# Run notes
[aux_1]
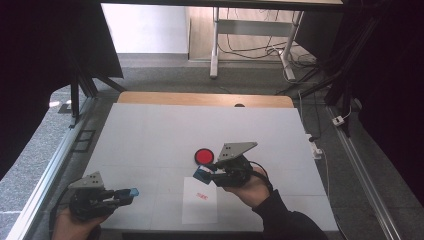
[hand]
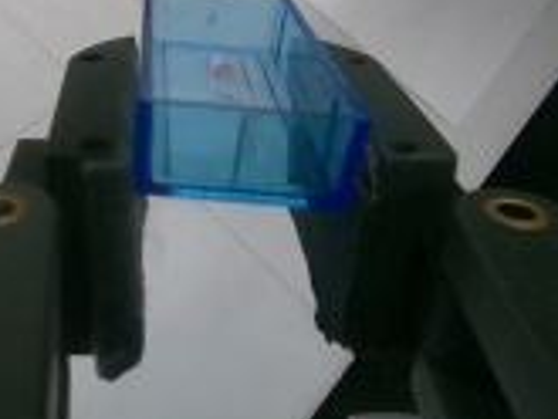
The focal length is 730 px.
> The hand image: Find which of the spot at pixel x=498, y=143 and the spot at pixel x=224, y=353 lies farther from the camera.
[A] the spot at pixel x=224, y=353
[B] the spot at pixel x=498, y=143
[B] the spot at pixel x=498, y=143
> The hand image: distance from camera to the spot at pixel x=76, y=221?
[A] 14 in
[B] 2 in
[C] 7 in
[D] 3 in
[D] 3 in
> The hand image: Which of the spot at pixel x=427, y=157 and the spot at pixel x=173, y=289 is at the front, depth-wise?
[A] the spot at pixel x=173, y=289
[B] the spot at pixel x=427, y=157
[B] the spot at pixel x=427, y=157
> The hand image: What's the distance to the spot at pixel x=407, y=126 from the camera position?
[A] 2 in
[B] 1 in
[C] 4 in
[C] 4 in
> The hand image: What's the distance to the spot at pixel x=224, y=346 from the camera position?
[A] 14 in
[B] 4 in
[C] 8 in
[C] 8 in
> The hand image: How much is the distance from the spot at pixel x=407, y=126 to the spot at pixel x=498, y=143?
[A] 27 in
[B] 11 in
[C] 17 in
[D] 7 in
[D] 7 in
